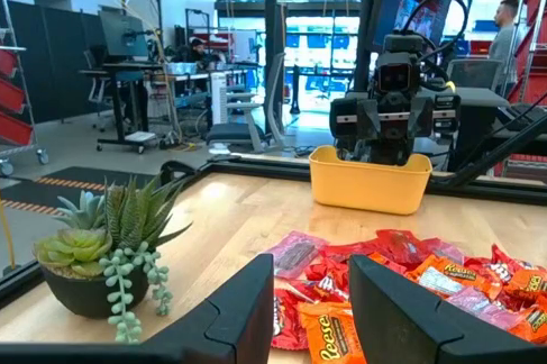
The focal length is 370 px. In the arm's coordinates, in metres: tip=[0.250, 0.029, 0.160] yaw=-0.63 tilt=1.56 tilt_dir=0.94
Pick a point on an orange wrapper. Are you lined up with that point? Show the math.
Orange wrapper: at (325, 318)
Spot straight below the gripper: below the image
Gap right in the image ≈ 0.026 m
Gap up in the image ≈ 0.164 m
Image right, in the arm's axes = (cos(yaw), sin(yaw)) = (cos(-0.63), sin(-0.63)) = (0.808, -0.589)
Image up, in the arm's axes = (-sin(yaw), cos(yaw)) = (0.589, 0.808)
Move = gap right × image right + gap up × image up = 0.026 × (0.808, -0.589) + 0.164 × (0.589, 0.808) = (0.118, 0.117) m
Goal = tip + move = (0.250, 0.029) + (0.118, 0.117) = (0.368, 0.146) m
Length of the move = √(0.118² + 0.117²) = 0.166 m
Lined up (within 0.02 m)? 0.166 ≥ 0.02, so no
